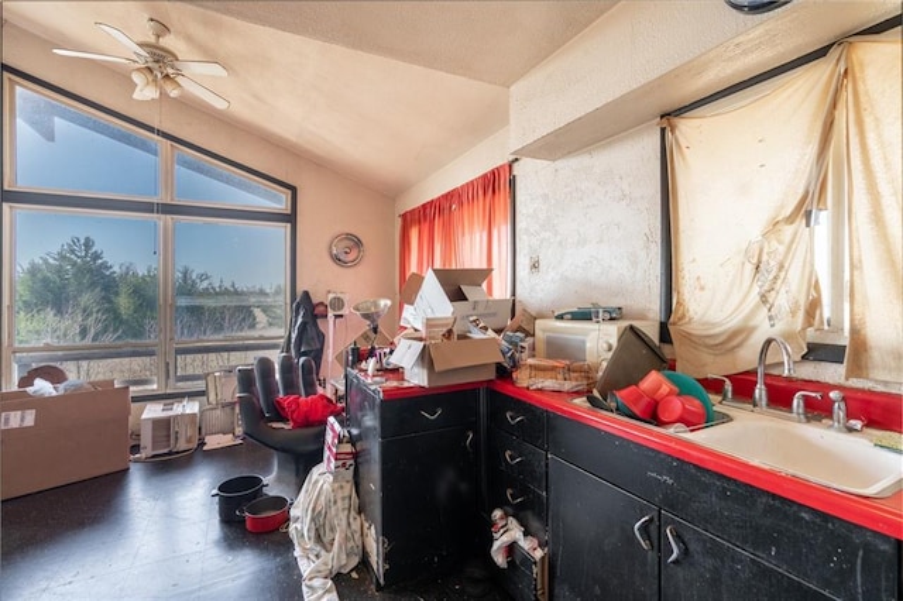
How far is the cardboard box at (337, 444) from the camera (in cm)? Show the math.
Endpoints: (338, 418), (336, 478)
Physical size ≈ 30.5 cm
Size in pixels = √((338 − 336)² + (478 − 418)²) = 60 px
Focal length ≈ 400 px
Distance = focal length × physical size ÷ size in pixels = 400 × 30.5 ÷ 60 = 203.3 cm
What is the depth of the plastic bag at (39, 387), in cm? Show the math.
Endpoints: (26, 390), (57, 392)
Physical size ≈ 22.7 cm
Size in pixels = √((57 − 26)² + (392 − 390)²) = 31 px
Distance = focal length × physical size ÷ size in pixels = 400 × 22.7 ÷ 31 = 292.9 cm
